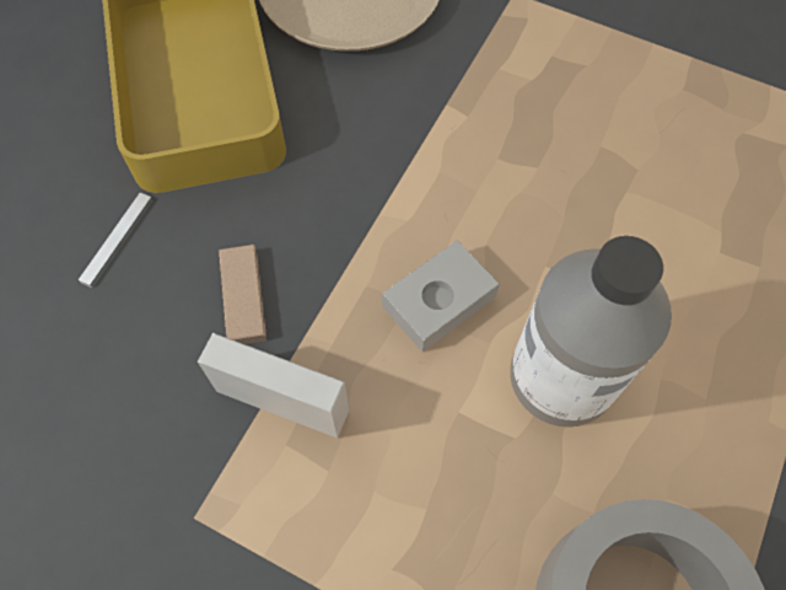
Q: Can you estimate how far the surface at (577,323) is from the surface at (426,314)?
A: 128 mm
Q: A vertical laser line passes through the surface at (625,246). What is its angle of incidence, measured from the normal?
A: 0 degrees
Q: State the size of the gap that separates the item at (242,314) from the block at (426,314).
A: 78 mm
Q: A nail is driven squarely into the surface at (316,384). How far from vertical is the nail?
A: 0 degrees
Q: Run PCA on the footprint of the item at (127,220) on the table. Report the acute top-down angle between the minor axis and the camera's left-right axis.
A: 23 degrees
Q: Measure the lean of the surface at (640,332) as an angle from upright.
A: 35 degrees
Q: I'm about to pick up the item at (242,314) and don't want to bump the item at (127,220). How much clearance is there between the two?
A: 68 mm
